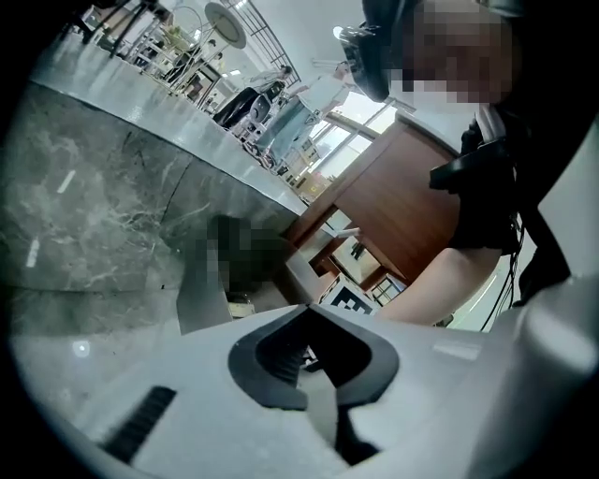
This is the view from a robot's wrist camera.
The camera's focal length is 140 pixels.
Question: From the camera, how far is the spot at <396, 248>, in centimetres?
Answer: 31.5 centimetres.

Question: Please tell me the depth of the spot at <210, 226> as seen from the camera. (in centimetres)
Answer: 21.5 centimetres.

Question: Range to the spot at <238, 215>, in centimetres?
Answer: 24.8 centimetres.

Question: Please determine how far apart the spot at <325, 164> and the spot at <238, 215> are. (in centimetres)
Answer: 390.4 centimetres.

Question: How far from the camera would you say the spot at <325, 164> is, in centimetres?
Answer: 357.1 centimetres.

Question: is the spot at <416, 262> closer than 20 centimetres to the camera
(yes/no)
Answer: No.

